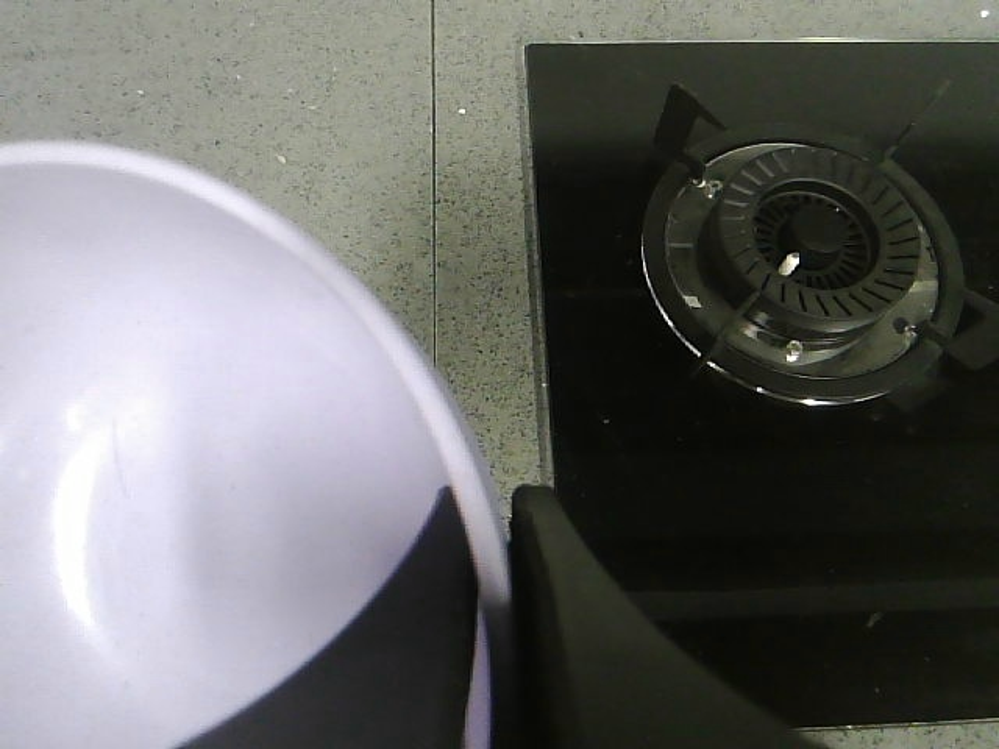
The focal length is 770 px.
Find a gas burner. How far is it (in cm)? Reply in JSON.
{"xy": [803, 264], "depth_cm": 41.5}
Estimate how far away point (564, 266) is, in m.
0.43
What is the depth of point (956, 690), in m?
0.35
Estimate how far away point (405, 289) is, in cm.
42.2
